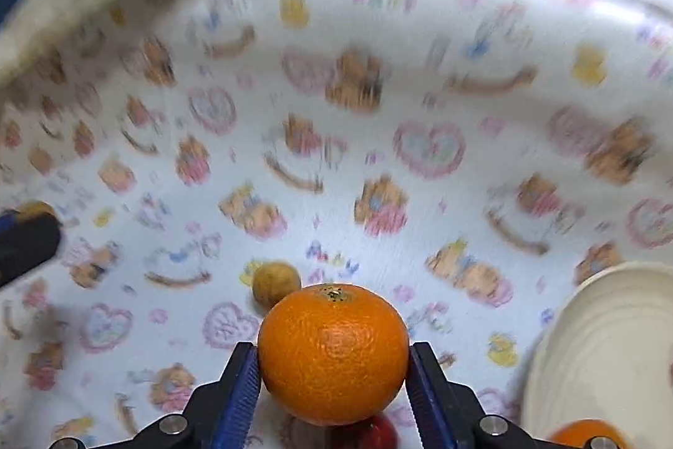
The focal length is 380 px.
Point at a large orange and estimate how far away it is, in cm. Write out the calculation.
Position in the image: (331, 345)
Edges: (259, 355), (407, 355)
Apparent size = 407 - 259 = 148 px
Physical size ~ 4.6 cm
Distance = focal length * physical size / apparent size = 380 * 4.6 / 148 = 11.8 cm
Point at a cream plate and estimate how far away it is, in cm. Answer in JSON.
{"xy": [612, 345], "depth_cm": 15.2}
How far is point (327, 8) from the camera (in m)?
0.14
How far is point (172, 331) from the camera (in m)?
0.18
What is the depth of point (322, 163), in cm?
21.2
